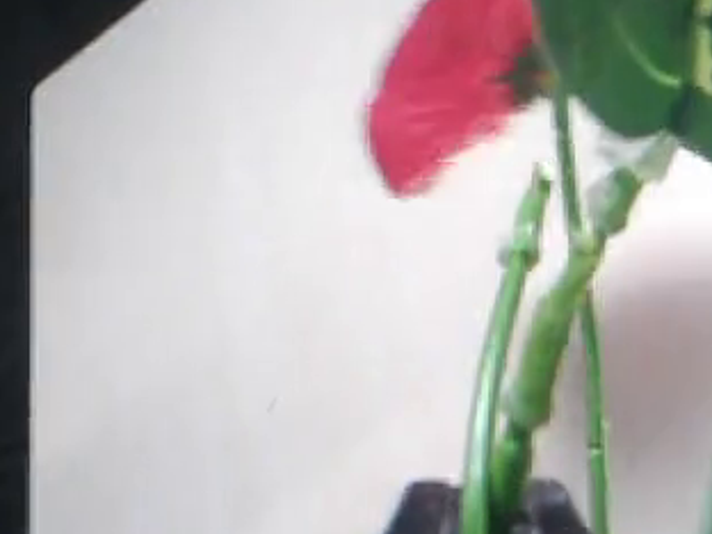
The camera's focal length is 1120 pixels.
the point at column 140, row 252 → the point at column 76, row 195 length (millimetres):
92
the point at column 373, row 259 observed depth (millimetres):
447
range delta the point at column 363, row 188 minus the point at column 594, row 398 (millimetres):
131
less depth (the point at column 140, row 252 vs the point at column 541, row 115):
point at column 541, row 115
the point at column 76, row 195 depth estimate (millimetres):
629
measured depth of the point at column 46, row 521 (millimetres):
482
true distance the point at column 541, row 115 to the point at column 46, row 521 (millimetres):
261
